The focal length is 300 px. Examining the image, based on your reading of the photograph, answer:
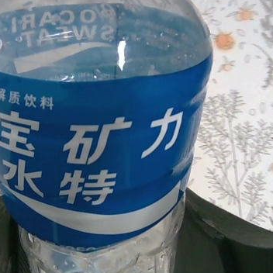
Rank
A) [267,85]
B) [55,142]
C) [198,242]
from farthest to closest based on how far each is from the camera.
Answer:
[267,85]
[198,242]
[55,142]

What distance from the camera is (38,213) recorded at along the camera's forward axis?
6.7 centimetres

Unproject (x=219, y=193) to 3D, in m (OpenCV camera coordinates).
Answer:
(0.085, 0.059, 0.325)

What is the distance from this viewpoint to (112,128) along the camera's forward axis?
0.187ft

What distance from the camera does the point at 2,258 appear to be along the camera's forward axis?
3.21 inches

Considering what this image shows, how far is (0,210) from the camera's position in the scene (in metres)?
0.09

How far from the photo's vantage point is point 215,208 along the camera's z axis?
10.0cm

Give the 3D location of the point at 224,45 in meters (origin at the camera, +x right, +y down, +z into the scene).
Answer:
(0.096, -0.101, 0.349)

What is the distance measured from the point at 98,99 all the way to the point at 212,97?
0.993 feet

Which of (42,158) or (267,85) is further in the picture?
(267,85)

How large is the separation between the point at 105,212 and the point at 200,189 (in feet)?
0.90

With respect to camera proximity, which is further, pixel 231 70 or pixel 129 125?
pixel 231 70

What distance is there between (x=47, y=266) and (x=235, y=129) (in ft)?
0.93

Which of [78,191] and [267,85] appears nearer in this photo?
[78,191]

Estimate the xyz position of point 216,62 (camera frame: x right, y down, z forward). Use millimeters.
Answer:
(87, -81, 347)

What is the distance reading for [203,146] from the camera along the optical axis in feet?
1.09

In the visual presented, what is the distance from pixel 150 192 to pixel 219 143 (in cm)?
27.6

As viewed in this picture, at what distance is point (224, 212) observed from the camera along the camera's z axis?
0.322 ft

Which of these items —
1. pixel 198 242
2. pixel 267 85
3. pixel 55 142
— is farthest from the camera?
pixel 267 85

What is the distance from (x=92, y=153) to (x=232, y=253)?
0.04m

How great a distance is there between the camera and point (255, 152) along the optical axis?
330 mm

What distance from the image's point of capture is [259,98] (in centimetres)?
33.8

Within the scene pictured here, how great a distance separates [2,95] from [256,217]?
31.5 centimetres
